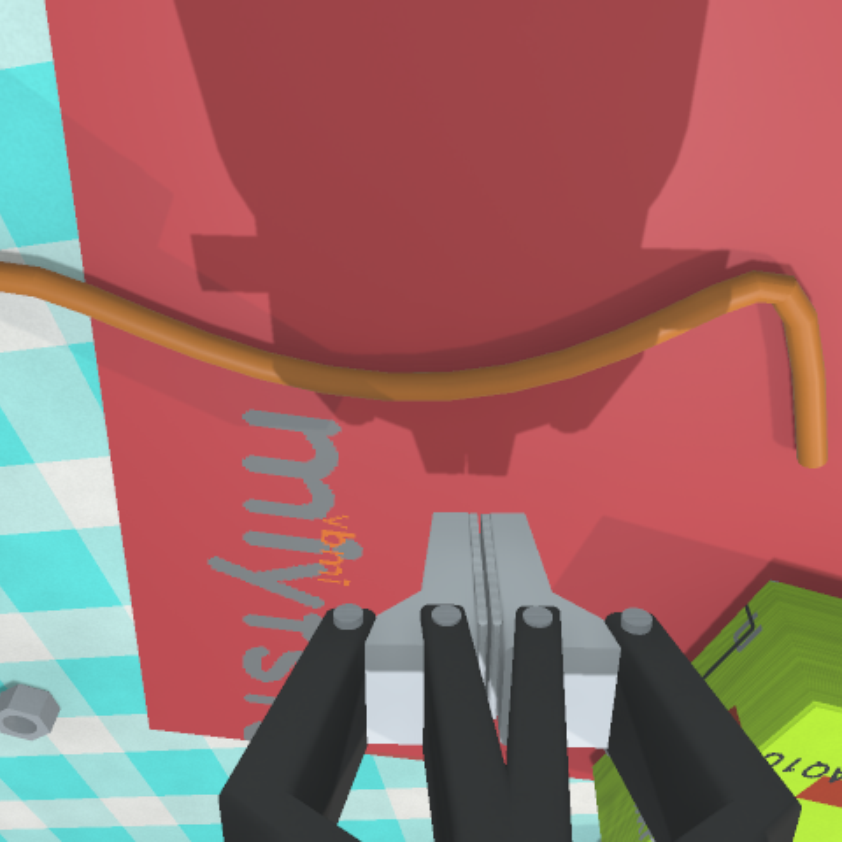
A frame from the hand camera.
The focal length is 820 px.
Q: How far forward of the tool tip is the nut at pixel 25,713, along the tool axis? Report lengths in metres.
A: 0.047
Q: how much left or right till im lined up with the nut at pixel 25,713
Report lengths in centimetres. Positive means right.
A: -13.0
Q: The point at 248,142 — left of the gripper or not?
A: Yes
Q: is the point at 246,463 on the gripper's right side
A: No
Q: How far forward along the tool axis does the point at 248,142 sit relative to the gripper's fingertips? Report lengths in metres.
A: 0.009
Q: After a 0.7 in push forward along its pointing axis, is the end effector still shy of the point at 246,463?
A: Yes
